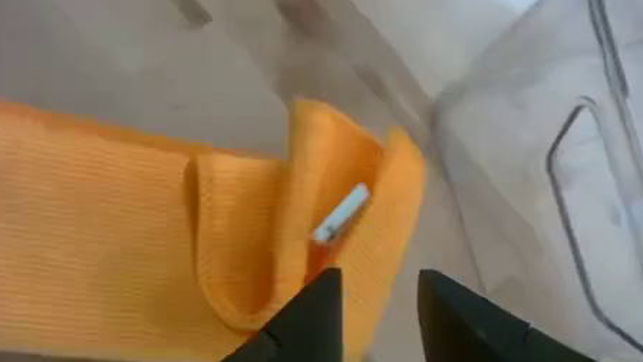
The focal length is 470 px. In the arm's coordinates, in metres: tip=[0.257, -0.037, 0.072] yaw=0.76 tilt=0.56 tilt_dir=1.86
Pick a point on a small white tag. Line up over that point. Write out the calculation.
Small white tag: at (339, 214)
Where the gripper would land: (354, 287)
Offset right in the picture ≈ -0.006 m
Offset up in the picture ≈ 0.021 m
Picture right, in the arm's axes = (cos(yaw), sin(yaw)) = (cos(0.76), sin(0.76)) = (0.725, 0.689)
Picture up, in the arm's axes = (-sin(yaw), cos(yaw)) = (-0.689, 0.725)
Move = offset right * picture right + offset up * picture up = -0.006 * (0.725, 0.689) + 0.021 * (-0.689, 0.725) = (-0.019, 0.011) m
Goal = tip + move = (0.257, -0.037) + (-0.019, 0.011) = (0.238, -0.026) m
Length of the move = sqrt((-0.019)^2 + 0.011^2) = 0.022 m
Already lined up (within 0.02 m)? 0.022 >= 0.02, so no
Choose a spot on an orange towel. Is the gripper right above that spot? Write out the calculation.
Orange towel: at (65, 242)
Where the gripper would land: (354, 287)
Offset right in the picture ≈ -0.084 m
Offset up in the picture ≈ 0.013 m
Picture right, in the arm's axes = (cos(yaw), sin(yaw)) = (cos(0.76), sin(0.76)) = (0.725, 0.689)
Picture up, in the arm's axes = (-sin(yaw), cos(yaw)) = (-0.689, 0.725)
Move = offset right * picture right + offset up * picture up = -0.084 * (0.725, 0.689) + 0.013 * (-0.689, 0.725) = (-0.070, -0.048) m
Goal = tip + move = (0.257, -0.037) + (-0.070, -0.048) = (0.187, -0.085) m
Length of the move = sqrt((-0.070)^2 + (-0.048)^2) = 0.085 m
Lined up (within 0.02 m)? 0.085 >= 0.02, so no
